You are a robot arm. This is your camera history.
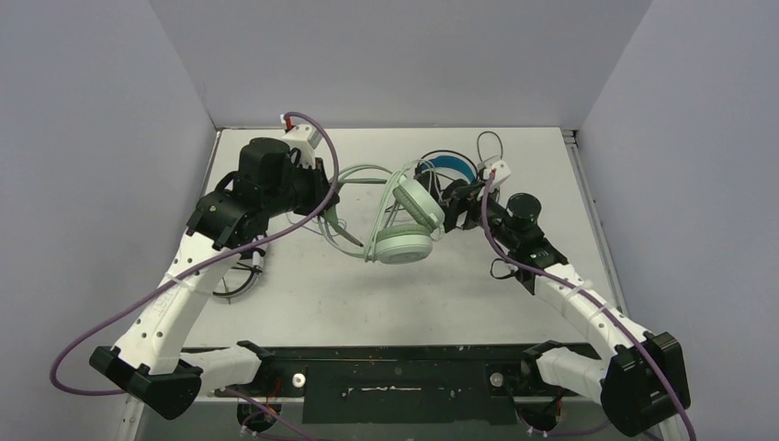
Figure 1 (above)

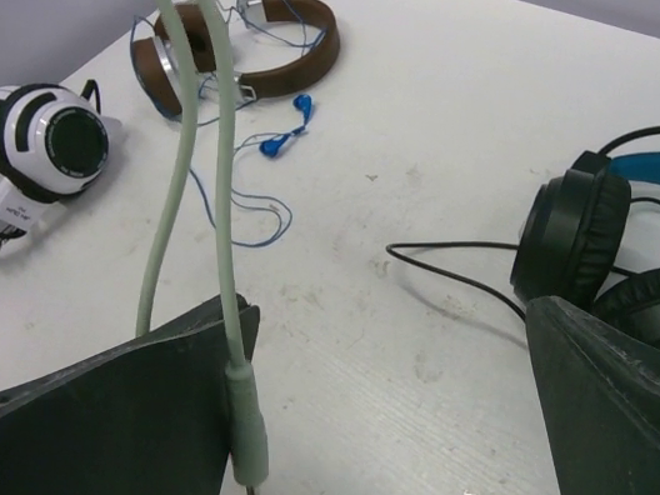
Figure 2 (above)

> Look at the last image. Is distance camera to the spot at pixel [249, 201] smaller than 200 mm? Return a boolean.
False
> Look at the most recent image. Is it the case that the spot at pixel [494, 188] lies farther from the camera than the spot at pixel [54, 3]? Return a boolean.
False
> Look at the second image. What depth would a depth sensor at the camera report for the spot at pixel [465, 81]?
The spot at pixel [465, 81] lies at roughly 522 mm from the camera.
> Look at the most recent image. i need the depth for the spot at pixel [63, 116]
The estimated depth of the spot at pixel [63, 116] from the camera is 520 mm.
